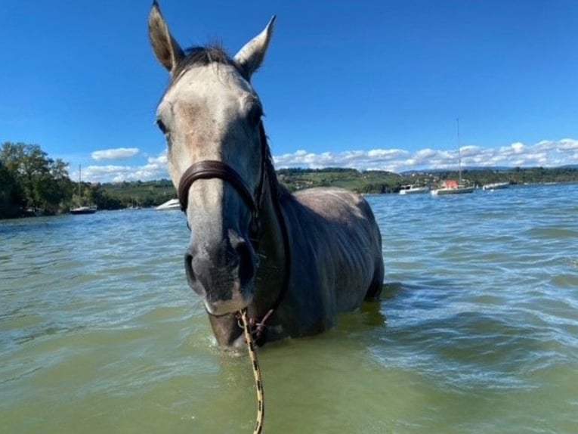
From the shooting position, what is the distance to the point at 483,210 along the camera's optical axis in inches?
810

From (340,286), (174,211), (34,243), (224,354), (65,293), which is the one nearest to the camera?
(224,354)

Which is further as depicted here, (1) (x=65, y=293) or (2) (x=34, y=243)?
(2) (x=34, y=243)

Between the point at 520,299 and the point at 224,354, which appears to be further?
the point at 520,299

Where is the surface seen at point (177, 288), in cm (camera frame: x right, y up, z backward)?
(-162, -104, -718)

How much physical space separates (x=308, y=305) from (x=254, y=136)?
1545mm

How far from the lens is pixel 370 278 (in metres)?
5.80

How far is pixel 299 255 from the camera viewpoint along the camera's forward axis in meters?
3.78

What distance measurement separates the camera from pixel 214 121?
2470 millimetres

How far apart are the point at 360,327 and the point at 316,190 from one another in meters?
3.11

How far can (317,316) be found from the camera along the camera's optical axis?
3.78 m

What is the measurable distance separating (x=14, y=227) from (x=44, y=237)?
715 inches

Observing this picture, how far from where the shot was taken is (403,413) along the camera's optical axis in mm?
2614

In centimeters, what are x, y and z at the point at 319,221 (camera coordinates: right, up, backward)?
(29, -4, -475)

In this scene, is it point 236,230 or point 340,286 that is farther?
point 340,286

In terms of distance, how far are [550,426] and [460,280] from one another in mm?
4680

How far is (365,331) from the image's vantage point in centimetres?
447

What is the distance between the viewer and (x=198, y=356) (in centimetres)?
391

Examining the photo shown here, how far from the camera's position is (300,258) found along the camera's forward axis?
377 centimetres

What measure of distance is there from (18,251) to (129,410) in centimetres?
1471

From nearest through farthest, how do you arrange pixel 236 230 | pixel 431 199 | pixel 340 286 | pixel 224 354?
pixel 236 230, pixel 224 354, pixel 340 286, pixel 431 199

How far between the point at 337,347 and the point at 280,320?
0.58 meters

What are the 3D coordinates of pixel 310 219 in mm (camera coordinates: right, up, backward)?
(192, -24, -4473)
